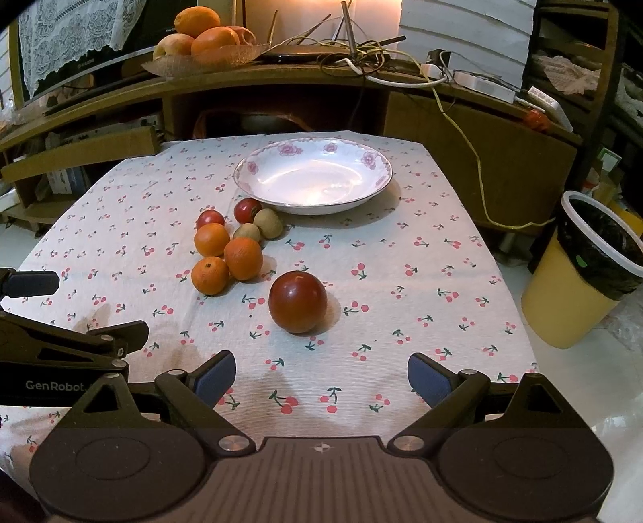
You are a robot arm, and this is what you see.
range to the dark red apple at pixel (x=297, y=302): 19.1 cm
lens-to-pixel (x=251, y=305) distance: 22.8 cm
farther item, pixel (x=341, y=384) vs the bench at pixel (x=402, y=282): the bench at pixel (x=402, y=282)
pixel (x=234, y=465) camera distance: 4.8 cm
range to pixel (x=144, y=255): 26.8 cm
less depth (pixel (x=198, y=234) vs pixel (x=343, y=83)): pixel (x=198, y=234)
